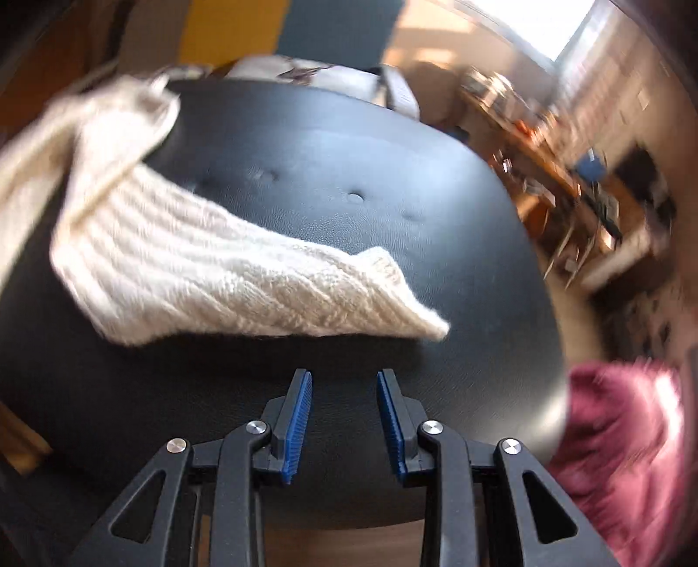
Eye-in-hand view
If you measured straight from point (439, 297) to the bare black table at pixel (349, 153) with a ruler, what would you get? 18.3 centimeters
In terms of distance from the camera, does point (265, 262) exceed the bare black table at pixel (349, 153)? no
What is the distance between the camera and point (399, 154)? 29.0 centimeters
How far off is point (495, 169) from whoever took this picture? 78.9 centimeters
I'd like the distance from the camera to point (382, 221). 21.8 centimeters
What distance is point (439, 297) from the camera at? 19.6 centimeters
